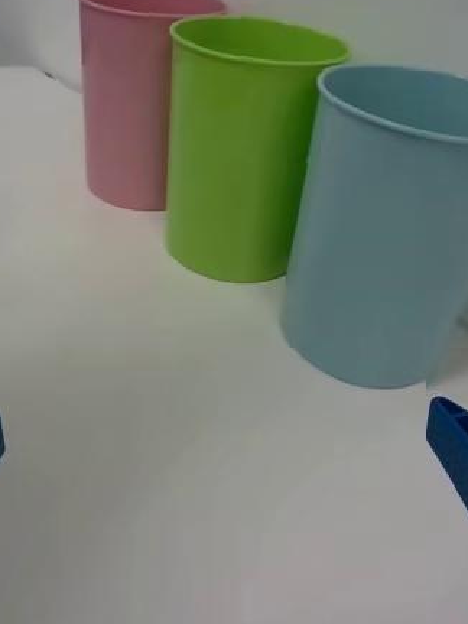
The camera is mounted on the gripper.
**Question:** distance point (366, 597) and point (155, 513)
A) 7.9 centimetres B) 23.0 centimetres C) 13.5 centimetres
**Answer:** C

**Question:** Along the viewing direction, how far away is point (120, 390)?
A) 87.6 centimetres B) 44.5 centimetres
**Answer:** B

**Question:** Which one's further back, point (155, 513) or point (332, 269)?
A) point (155, 513) B) point (332, 269)
**Answer:** B

**Question:** What is the distance between the camera and point (296, 78)?
A) 22.2 centimetres B) 11.1 centimetres C) 44.4 centimetres
**Answer:** C

**Question:** How far is point (332, 269) from point (283, 499)?
A) 9.7 centimetres B) 29.3 centimetres C) 16.9 centimetres
**Answer:** C

